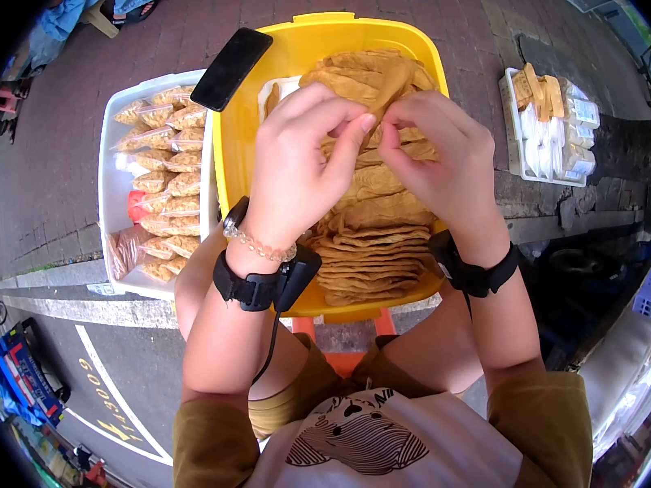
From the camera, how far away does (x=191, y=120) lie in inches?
19.83

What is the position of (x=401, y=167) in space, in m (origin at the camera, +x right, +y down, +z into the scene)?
(0.055, -0.056, 0.171)

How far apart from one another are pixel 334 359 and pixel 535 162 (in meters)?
0.813

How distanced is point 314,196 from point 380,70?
1.349 feet

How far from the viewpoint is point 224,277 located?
0.185 m

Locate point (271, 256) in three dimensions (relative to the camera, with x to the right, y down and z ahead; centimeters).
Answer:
(-4.0, 0.9, 18.2)

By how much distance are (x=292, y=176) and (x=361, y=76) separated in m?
0.411

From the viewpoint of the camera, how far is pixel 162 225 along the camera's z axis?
0.568 meters

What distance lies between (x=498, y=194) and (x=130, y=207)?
1215 mm

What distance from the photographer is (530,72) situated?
0.421m

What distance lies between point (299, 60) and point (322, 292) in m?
0.532

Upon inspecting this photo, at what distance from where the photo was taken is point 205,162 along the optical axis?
1.624ft

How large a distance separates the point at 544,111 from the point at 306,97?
2.700ft

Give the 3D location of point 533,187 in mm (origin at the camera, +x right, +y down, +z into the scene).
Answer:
(762, -220, 668)

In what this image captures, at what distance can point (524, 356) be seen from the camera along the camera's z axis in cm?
19.1

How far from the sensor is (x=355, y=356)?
562mm

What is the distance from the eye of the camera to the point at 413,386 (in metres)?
0.342

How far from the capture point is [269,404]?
12.50 inches
